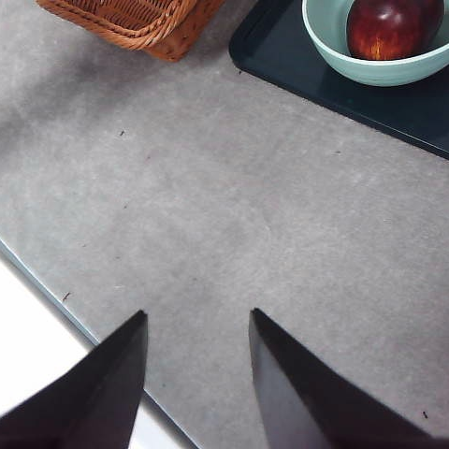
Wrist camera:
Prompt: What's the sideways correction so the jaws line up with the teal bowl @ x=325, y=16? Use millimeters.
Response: 95 millimeters right

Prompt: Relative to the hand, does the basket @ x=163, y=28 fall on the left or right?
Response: Left

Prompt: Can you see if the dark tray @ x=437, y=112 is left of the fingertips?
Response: No

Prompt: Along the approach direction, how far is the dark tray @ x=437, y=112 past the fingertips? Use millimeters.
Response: 197 millimeters

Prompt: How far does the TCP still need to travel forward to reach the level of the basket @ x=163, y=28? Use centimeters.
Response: 26.3 centimeters

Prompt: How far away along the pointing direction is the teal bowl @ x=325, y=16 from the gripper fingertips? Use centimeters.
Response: 24.3 centimeters

